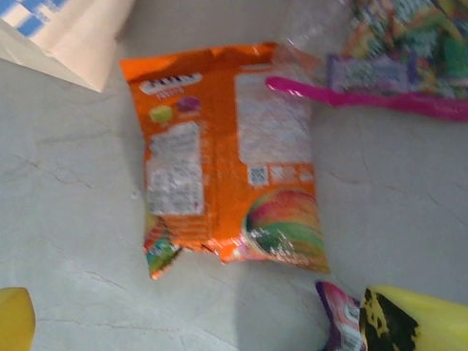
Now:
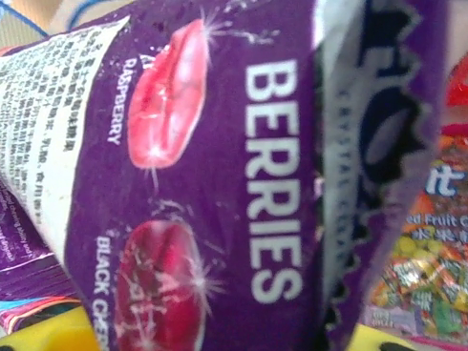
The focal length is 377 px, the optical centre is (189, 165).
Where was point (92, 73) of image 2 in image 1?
moved
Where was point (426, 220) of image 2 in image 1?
out of view
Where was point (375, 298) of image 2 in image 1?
[351, 49]
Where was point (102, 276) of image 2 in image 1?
moved
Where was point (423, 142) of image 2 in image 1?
moved
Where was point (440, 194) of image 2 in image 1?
out of view
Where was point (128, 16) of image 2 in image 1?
moved
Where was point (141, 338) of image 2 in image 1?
moved
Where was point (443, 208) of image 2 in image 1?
out of view
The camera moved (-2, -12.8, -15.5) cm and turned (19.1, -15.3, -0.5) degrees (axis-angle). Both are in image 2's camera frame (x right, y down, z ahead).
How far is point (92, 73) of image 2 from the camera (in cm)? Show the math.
In image 1: it moved, so can't triangulate
Estimated depth ≈ 6.4 cm
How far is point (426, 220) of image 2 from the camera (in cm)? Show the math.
In image 1: out of view, so can't triangulate
Estimated depth ≈ 34.1 cm
